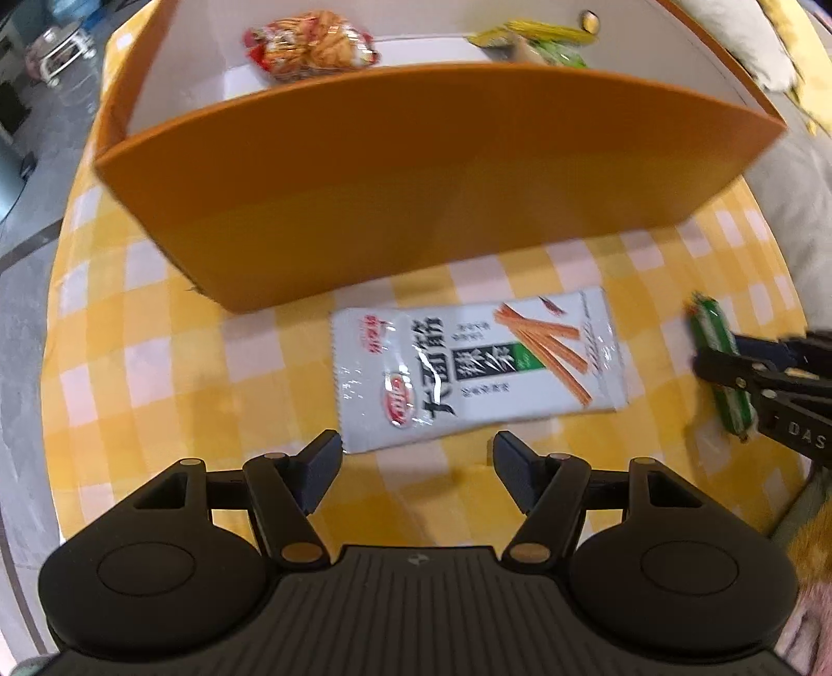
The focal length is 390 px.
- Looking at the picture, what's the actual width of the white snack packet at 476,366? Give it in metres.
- 0.053 metres or so.
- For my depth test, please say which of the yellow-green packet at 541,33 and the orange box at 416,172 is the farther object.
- The yellow-green packet is further away.
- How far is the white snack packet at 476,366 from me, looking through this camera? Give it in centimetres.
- Close to 16.6 centimetres.
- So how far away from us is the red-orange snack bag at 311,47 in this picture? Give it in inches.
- 6.9 inches from the camera.
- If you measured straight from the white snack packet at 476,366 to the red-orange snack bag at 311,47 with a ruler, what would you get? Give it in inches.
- Around 8.2 inches, point to point.
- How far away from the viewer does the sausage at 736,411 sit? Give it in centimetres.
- The depth is 16.1 centimetres.
